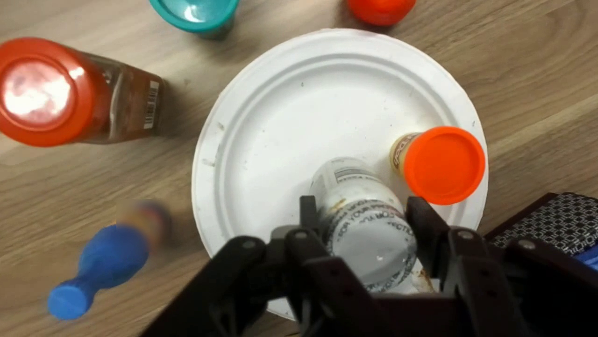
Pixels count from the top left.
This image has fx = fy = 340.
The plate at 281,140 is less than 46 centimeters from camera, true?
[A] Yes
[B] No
A
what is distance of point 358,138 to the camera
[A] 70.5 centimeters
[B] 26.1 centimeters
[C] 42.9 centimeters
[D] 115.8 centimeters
B
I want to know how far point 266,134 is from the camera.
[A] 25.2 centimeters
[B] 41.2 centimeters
A
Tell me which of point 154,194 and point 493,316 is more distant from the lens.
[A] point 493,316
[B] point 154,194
B
